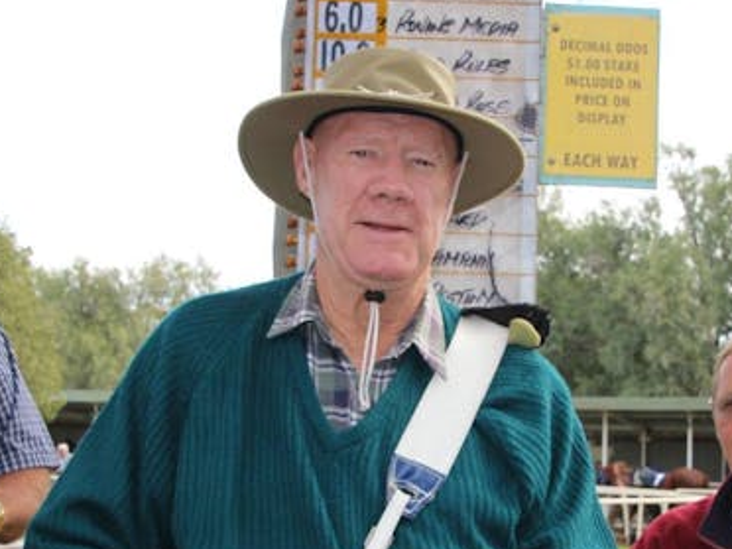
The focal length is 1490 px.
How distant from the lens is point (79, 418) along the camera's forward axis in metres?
51.5

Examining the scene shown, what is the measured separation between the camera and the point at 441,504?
227cm

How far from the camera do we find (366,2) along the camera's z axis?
462 centimetres

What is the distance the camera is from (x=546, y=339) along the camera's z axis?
2605 millimetres

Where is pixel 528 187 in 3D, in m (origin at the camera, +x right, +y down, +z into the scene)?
(0.49, -0.26, 4.49)

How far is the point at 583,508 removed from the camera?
2.43 meters

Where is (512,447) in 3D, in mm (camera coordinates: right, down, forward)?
(233, 275, 2347)

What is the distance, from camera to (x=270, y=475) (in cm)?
229

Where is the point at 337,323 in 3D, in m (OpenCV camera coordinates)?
(-0.05, 0.08, 2.50)

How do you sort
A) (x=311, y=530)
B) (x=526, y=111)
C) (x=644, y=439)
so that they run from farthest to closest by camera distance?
(x=644, y=439) → (x=526, y=111) → (x=311, y=530)

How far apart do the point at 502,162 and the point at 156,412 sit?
78cm

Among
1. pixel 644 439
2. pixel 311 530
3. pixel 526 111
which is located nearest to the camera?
pixel 311 530

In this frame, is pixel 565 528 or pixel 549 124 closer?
pixel 565 528

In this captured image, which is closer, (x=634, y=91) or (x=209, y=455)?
(x=209, y=455)

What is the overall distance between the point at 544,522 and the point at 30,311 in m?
53.4

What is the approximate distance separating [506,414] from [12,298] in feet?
174

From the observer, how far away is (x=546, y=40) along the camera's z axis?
4554 mm

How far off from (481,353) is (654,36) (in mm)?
2672

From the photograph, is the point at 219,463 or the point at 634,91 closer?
the point at 219,463

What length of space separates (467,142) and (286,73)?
7.76 feet

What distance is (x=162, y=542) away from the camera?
2.37 m

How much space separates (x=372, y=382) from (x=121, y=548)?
48 centimetres

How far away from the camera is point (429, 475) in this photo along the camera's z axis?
2.24 meters
